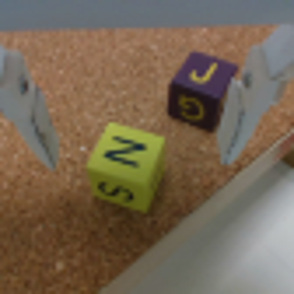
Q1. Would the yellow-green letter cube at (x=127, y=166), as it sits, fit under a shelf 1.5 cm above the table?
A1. No

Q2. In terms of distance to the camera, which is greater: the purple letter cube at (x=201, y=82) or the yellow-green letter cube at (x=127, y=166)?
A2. The purple letter cube

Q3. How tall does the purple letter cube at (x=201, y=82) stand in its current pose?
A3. 3.5 cm

